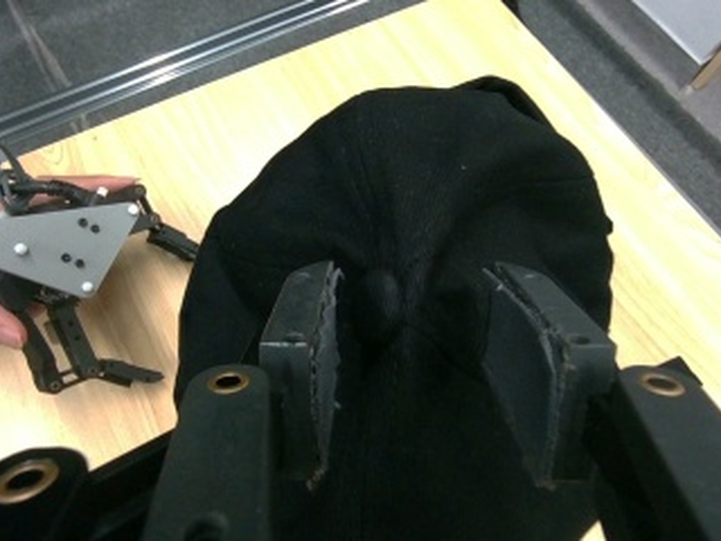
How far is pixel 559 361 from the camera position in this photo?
0.232 feet

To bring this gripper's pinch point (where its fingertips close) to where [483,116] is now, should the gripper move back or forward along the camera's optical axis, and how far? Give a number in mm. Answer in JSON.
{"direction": "forward", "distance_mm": 30}

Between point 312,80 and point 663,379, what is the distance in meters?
0.47

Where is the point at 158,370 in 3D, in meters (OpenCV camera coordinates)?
(-0.144, 0.072, 0.352)

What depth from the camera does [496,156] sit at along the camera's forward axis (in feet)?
0.44

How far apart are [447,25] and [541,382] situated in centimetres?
52.2

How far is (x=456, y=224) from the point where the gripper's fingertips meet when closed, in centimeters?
2.7

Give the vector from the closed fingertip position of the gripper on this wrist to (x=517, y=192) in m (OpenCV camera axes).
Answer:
(0.031, -0.027, 0.019)

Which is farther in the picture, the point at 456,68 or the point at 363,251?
the point at 456,68

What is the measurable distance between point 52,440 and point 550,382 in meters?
0.37

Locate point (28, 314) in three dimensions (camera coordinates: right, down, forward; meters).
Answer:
(-0.198, 0.026, 0.294)

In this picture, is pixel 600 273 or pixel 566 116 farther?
pixel 566 116

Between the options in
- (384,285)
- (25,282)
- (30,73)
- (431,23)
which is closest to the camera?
(384,285)

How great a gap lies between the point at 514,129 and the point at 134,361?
323mm

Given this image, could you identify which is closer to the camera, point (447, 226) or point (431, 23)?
point (447, 226)

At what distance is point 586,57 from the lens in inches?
52.31

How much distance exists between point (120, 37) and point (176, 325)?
1.24 metres

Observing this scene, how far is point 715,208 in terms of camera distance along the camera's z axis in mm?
1161

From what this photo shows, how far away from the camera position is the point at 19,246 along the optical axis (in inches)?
9.59

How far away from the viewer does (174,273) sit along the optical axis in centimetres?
38.9

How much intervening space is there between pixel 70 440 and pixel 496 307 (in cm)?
34.9

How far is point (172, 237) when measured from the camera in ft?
1.20

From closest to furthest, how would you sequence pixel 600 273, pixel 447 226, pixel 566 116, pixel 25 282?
1. pixel 447 226
2. pixel 600 273
3. pixel 25 282
4. pixel 566 116

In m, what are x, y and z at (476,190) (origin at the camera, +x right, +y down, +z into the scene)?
(0.031, -0.022, 0.131)

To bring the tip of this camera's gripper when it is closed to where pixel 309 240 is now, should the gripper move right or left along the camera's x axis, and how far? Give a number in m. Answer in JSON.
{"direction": "left", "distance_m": 0.024}

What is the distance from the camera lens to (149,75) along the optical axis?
1251 millimetres

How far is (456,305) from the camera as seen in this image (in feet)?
0.34
